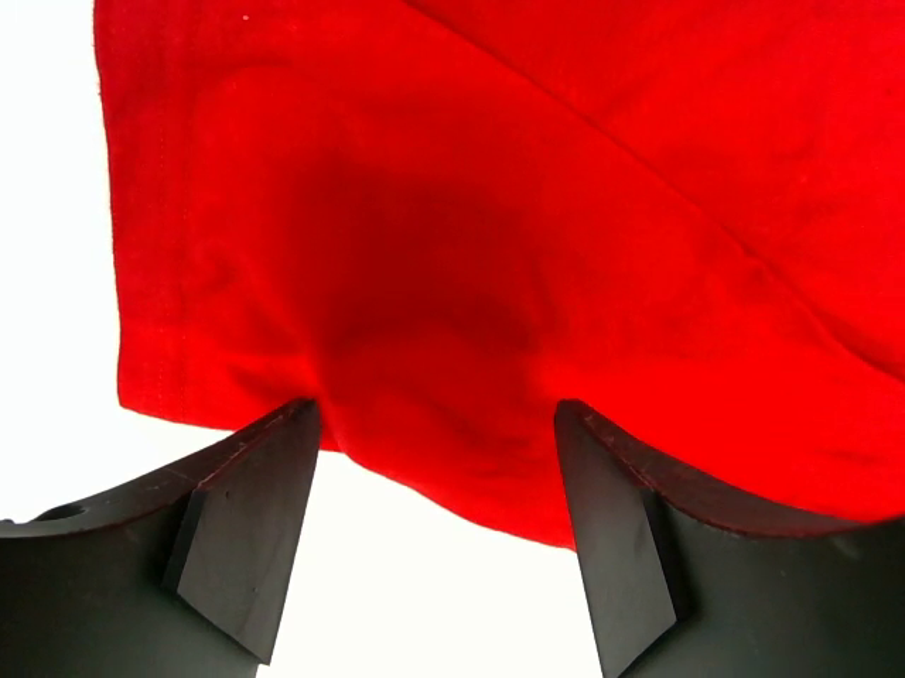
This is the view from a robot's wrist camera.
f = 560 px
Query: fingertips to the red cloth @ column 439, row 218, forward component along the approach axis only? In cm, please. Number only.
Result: 3.9
